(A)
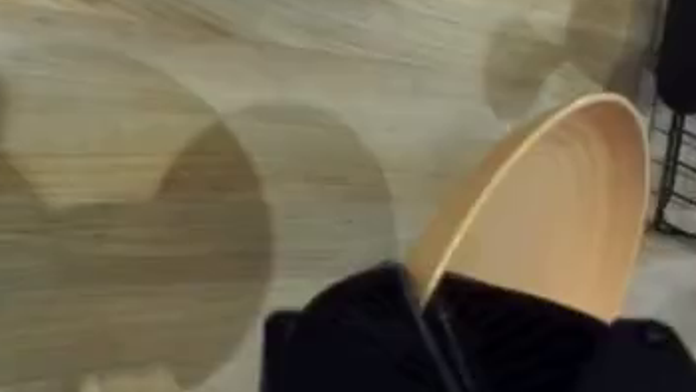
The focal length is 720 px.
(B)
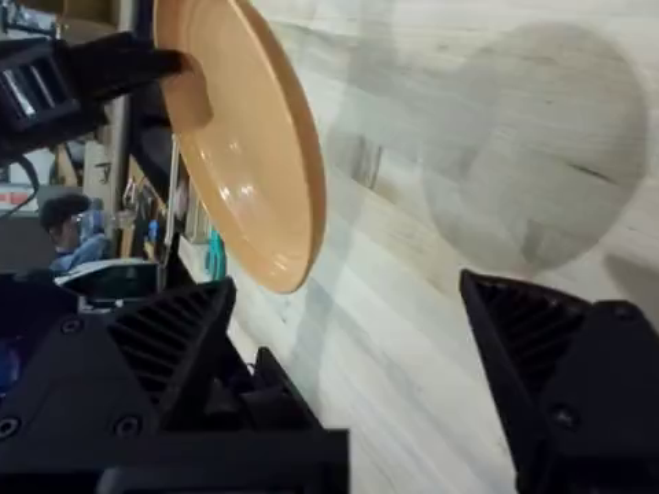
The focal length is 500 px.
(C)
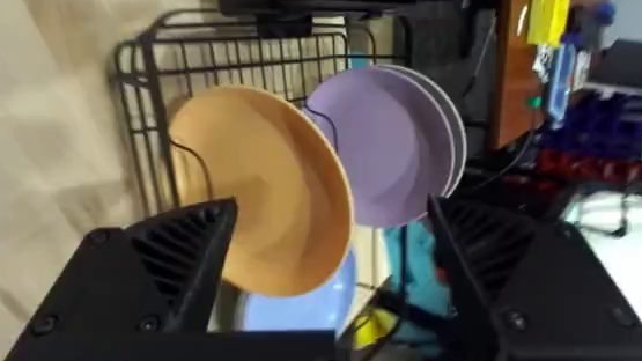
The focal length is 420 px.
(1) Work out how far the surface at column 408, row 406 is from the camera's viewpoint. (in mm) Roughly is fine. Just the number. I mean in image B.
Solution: 468
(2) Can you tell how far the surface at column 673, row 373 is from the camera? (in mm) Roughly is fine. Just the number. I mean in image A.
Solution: 160
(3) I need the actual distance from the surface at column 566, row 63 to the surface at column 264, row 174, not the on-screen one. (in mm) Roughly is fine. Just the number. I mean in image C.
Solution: 1825
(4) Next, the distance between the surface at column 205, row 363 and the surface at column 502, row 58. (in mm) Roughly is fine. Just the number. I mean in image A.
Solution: 307
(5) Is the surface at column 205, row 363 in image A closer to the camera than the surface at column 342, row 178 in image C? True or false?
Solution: false
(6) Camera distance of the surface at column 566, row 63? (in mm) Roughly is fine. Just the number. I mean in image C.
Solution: 1736
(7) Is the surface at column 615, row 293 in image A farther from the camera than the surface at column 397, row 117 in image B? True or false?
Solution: false
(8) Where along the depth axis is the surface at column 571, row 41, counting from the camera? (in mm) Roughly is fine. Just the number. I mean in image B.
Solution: 324
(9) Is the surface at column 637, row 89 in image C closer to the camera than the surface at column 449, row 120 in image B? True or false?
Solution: false
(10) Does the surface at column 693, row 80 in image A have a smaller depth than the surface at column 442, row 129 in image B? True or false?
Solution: false
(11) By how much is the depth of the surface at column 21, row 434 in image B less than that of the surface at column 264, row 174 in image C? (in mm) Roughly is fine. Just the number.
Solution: 222
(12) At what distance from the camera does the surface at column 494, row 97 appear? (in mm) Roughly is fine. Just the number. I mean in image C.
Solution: 1335
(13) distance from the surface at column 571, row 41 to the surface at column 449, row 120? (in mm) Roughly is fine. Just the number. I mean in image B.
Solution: 114
